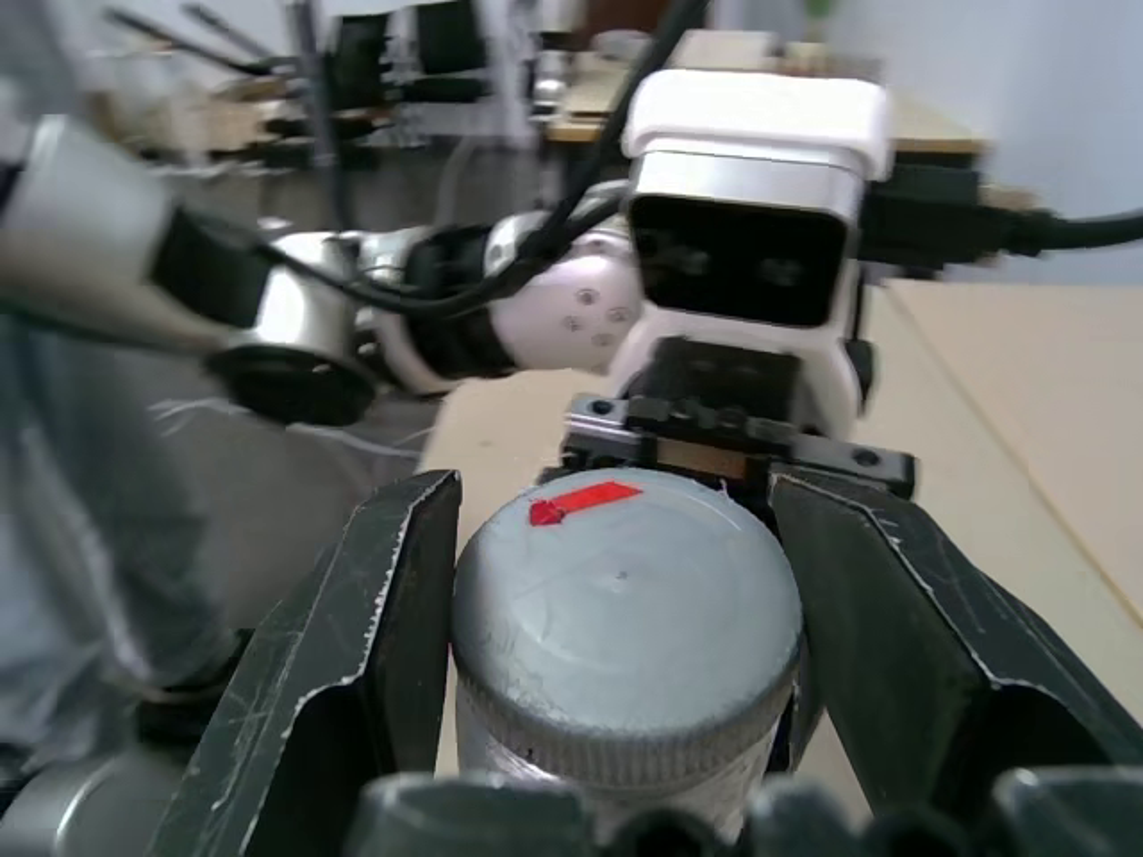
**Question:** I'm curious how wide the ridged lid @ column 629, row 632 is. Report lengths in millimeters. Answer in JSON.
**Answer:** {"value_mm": 42}

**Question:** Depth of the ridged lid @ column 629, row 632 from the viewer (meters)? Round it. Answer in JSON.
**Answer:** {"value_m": 0.08}

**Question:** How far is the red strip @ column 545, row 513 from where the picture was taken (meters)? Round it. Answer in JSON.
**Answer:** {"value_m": 0.10}

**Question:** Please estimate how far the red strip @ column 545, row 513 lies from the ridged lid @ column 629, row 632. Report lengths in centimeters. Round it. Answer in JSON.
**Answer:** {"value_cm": 2}

